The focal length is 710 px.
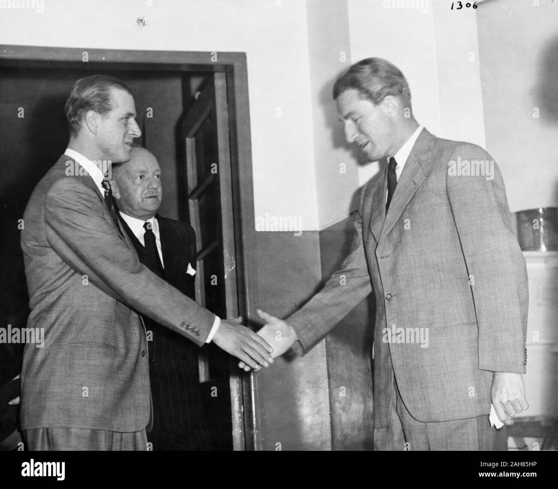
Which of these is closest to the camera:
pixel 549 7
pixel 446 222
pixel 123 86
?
pixel 446 222

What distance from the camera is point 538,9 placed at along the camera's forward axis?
3.47 meters

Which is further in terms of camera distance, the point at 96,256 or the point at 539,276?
the point at 539,276

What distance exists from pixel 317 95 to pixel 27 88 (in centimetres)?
277

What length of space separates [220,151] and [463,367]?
2024 mm

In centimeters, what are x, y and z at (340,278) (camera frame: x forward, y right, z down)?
(284, 24, 14)

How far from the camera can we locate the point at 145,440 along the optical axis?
8.29 feet

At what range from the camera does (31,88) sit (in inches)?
215

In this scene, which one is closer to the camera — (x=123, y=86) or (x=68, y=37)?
(x=123, y=86)

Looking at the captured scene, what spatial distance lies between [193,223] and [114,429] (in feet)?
6.61

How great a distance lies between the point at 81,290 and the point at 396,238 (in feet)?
3.55

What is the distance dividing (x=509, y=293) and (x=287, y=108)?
200cm

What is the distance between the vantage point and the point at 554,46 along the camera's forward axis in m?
3.39

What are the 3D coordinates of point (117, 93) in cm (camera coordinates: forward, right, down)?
(281, -64, -60)

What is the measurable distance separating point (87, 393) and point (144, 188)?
184 centimetres

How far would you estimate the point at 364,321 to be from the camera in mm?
3252

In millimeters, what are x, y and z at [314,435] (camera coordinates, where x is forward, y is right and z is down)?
(3541, 176, 950)

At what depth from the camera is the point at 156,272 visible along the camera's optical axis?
3.64 m

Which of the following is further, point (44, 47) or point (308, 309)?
point (44, 47)

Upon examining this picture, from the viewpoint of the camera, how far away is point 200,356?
3977 mm

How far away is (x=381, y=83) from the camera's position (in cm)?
262

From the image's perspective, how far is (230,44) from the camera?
378 cm

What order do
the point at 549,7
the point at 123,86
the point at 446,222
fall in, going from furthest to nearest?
the point at 549,7
the point at 123,86
the point at 446,222
